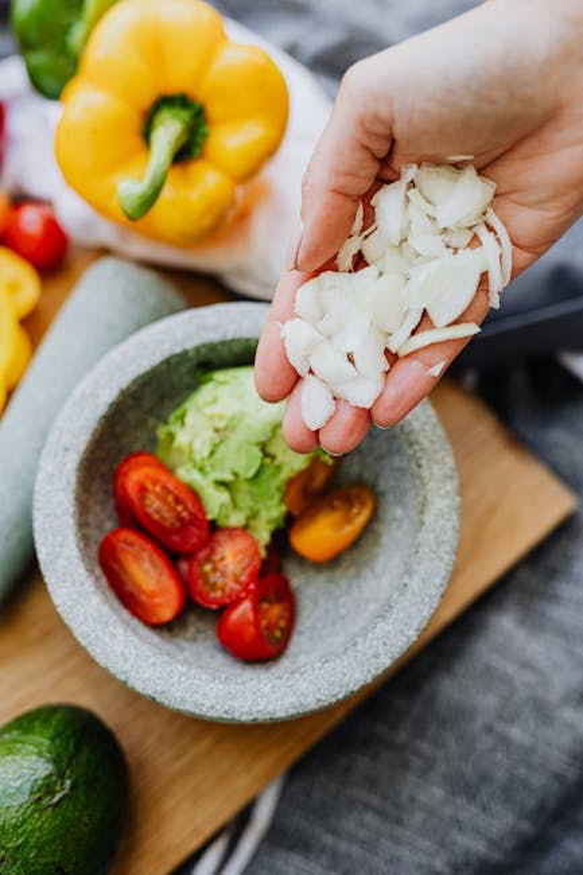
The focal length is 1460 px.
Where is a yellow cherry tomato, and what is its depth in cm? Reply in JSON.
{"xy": [331, 522], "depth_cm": 55.7}
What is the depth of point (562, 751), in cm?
64.7
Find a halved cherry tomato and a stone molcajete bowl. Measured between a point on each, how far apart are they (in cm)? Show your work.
Halved cherry tomato: pixel (142, 576), depth ≈ 54.9 cm
Stone molcajete bowl: pixel (330, 594), depth ≈ 57.0 cm
Offset in the image plane ≈ 7.2 cm
Depth offset = 57.0 - 54.9 = 2.1 cm
Total distance = sqrt(offset in the image plane^2 + depth offset^2) = sqrt(7.2^2 + 2.1^2) = 7.5 cm
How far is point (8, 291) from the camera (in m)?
0.629
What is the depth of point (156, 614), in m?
0.550
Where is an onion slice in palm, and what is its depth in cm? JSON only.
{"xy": [438, 337], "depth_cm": 51.9}
